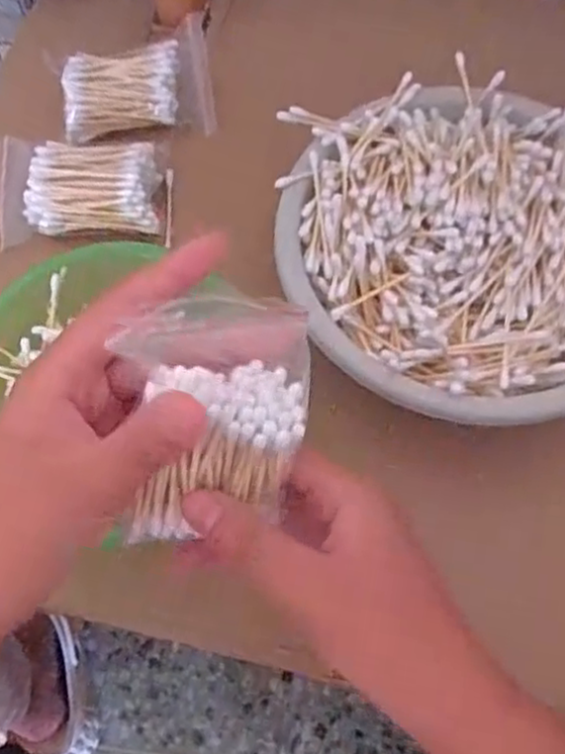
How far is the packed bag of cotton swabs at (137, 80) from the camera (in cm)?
47.7
